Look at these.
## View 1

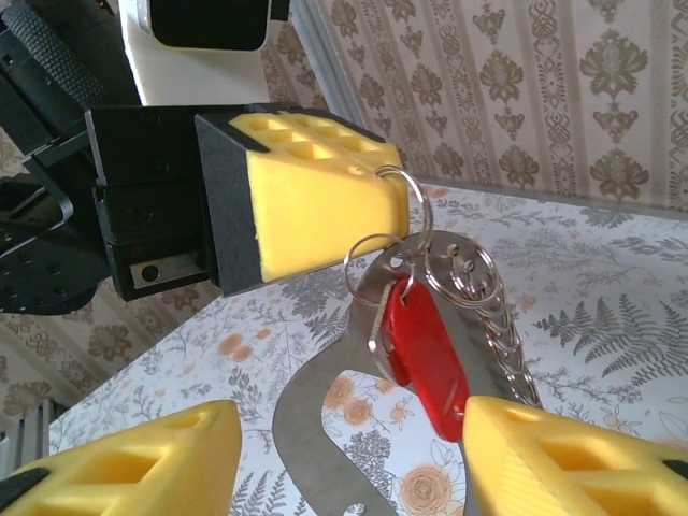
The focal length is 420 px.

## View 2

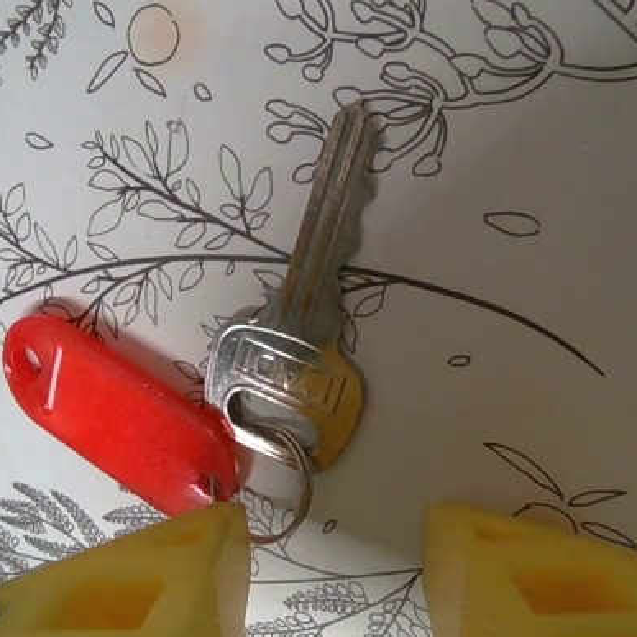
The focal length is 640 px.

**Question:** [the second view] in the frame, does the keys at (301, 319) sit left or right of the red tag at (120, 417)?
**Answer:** right

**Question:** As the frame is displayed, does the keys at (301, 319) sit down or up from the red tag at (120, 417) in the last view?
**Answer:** up

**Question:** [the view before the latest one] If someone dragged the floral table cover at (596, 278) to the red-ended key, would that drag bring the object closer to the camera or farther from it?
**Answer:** closer

